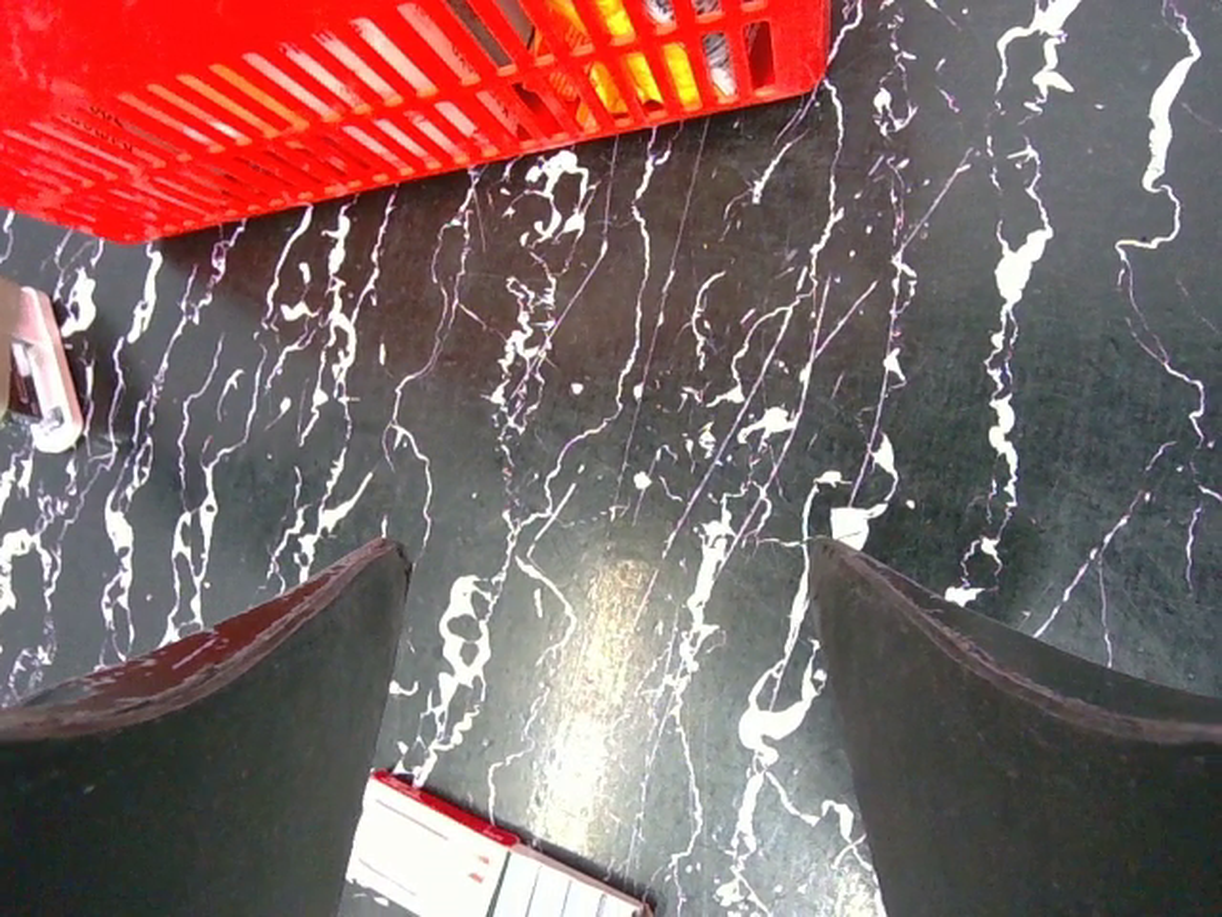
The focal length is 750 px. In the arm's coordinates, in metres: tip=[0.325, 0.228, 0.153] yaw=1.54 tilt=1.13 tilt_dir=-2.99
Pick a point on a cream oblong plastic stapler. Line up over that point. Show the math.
Cream oblong plastic stapler: at (35, 381)
Spot straight below the gripper: (753, 595)
Error right in the picture: about -0.390 m
Error up in the picture: about 0.127 m
Picture right, in the arm's axes = (cos(yaw), sin(yaw)) = (cos(1.54), sin(1.54)) = (0.031, 1.000)
Picture up, in the arm's axes = (-sin(yaw), cos(yaw)) = (-1.000, 0.031)
Move = error right * picture right + error up * picture up = -0.390 * (0.031, 1.000) + 0.127 * (-1.000, 0.031) = (-0.139, -0.386) m
Target = tip + move = (0.325, 0.228) + (-0.139, -0.386) = (0.186, -0.158) m
Length of the move = sqrt((-0.139)^2 + (-0.386)^2) = 0.410 m
Lined up already (within 0.02 m)? 0.410 >= 0.02, so no
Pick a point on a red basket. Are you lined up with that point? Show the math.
Red basket: at (159, 119)
Spot straight below the gripper: (753, 595)
Error right in the picture: about -0.196 m
Error up in the picture: about 0.180 m
Picture right, in the arm's axes = (cos(yaw), sin(yaw)) = (cos(1.54), sin(1.54)) = (0.031, 1.000)
Picture up, in the arm's axes = (-sin(yaw), cos(yaw)) = (-1.000, 0.031)
Move = error right * picture right + error up * picture up = -0.196 * (0.031, 1.000) + 0.180 * (-1.000, 0.031) = (-0.186, -0.190) m
Target = tip + move = (0.325, 0.228) + (-0.186, -0.190) = (0.139, 0.038) m
Length of the move = sqrt((-0.186)^2 + (-0.190)^2) = 0.266 m
Lined up (within 0.02 m)? 0.266 >= 0.02, so no
